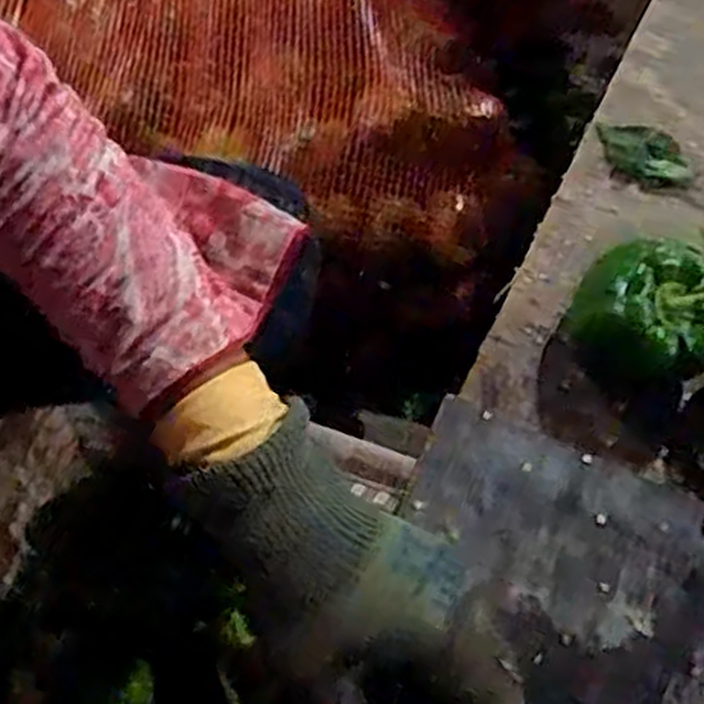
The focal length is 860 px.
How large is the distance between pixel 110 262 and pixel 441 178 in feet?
1.397

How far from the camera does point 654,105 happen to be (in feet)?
1.966

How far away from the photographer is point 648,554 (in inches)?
17.77

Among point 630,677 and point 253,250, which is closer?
point 253,250

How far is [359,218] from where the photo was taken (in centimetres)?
72.2

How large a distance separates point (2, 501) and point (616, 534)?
38.4 cm

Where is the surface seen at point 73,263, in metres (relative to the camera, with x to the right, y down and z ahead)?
(-0.109, -0.034, 0.325)

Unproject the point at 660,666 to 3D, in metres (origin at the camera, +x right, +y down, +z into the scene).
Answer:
(0.140, 0.146, 0.427)

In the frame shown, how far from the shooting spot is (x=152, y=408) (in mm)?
333

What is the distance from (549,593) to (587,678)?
0.040 metres

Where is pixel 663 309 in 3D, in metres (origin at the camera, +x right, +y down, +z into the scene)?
(0.156, -0.022, 0.467)

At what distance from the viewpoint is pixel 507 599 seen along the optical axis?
1.397 ft

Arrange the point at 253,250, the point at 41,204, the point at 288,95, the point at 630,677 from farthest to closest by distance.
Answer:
1. the point at 288,95
2. the point at 630,677
3. the point at 253,250
4. the point at 41,204

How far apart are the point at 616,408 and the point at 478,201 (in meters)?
0.269

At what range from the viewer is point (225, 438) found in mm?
324

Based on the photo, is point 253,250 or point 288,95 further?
point 288,95

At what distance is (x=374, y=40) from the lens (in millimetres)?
697

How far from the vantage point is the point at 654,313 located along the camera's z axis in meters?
0.468

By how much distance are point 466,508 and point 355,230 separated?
0.345m

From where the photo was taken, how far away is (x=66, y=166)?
12.65 inches

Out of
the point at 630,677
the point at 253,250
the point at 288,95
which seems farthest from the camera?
the point at 288,95

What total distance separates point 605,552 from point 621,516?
0.021 metres
